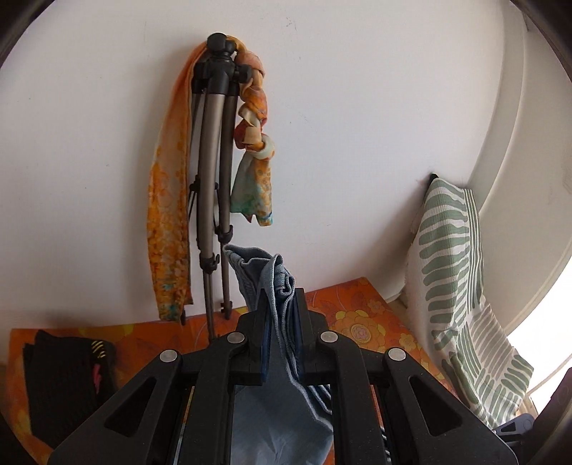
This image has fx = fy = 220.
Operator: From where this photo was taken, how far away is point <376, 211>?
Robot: 498 millimeters
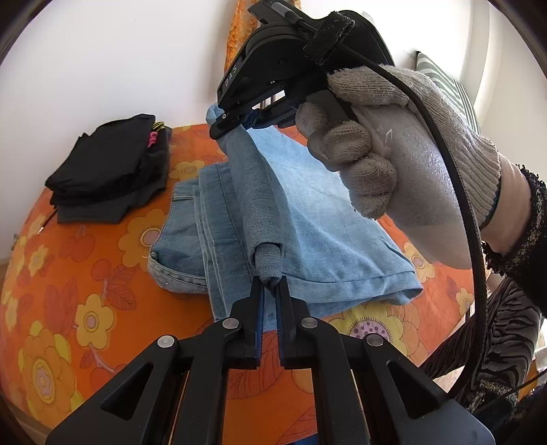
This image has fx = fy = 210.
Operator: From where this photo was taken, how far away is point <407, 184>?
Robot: 87 millimeters
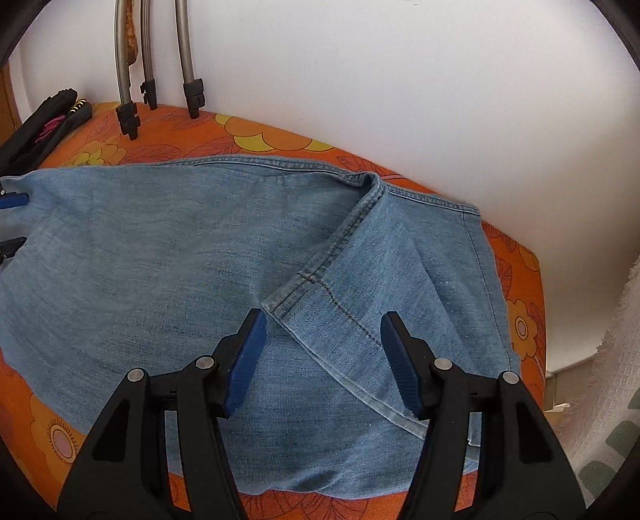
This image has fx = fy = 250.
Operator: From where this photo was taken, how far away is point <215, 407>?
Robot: 59 millimeters
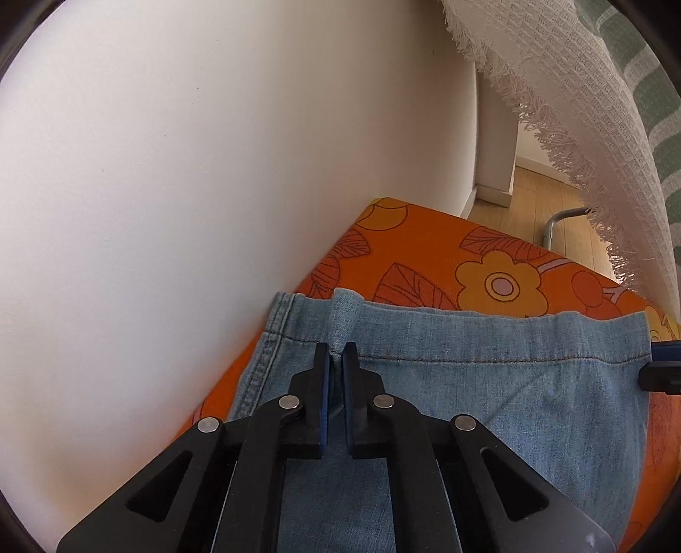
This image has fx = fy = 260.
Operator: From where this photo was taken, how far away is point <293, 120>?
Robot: 118 millimeters
